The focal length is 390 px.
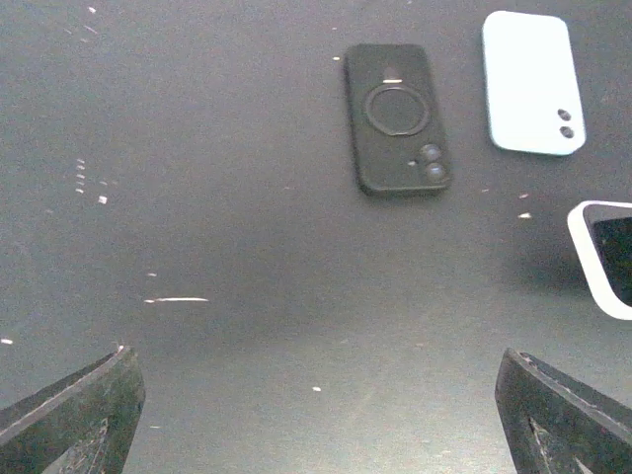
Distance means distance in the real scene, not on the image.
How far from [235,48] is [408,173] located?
0.199m

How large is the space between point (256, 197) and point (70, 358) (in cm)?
17.1

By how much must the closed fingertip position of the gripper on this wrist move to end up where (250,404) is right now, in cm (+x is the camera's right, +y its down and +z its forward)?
(-4.4, 7.5, 15.7)

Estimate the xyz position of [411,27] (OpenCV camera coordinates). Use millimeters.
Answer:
(91, -207, 374)

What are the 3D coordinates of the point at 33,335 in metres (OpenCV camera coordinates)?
(-0.195, 0.065, 0.263)

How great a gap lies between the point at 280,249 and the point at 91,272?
0.454 ft

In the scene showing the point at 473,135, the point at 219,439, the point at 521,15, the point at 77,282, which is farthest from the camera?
the point at 521,15

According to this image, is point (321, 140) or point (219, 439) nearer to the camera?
point (219, 439)

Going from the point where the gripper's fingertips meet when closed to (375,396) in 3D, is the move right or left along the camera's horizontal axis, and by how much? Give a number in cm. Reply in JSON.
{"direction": "right", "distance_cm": 3.8}

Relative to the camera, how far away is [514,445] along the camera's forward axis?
0.086 m

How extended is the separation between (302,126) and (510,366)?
276mm

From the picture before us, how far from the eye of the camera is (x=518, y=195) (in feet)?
1.031

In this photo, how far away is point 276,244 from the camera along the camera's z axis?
0.292m

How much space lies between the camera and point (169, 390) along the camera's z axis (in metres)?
0.254

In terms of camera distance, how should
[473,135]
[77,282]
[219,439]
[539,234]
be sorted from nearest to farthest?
[219,439] < [77,282] < [539,234] < [473,135]

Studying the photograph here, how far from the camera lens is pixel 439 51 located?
36.4 centimetres

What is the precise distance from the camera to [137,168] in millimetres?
310

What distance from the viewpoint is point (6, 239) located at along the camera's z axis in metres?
0.286

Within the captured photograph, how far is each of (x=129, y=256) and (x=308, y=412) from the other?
16.9cm

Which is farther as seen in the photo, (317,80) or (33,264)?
(317,80)

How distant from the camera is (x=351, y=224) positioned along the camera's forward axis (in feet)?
0.983

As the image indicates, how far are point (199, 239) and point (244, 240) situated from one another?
1.31 inches

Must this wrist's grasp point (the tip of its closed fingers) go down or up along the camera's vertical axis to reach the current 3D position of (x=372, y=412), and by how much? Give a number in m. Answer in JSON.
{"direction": "down", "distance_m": 0.080}

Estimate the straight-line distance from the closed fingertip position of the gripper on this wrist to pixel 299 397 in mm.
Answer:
176

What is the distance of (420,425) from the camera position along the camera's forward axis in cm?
25.3

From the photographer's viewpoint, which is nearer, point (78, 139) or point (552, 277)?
point (552, 277)

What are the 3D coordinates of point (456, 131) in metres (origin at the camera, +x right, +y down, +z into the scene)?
(0.120, -0.093, 0.333)
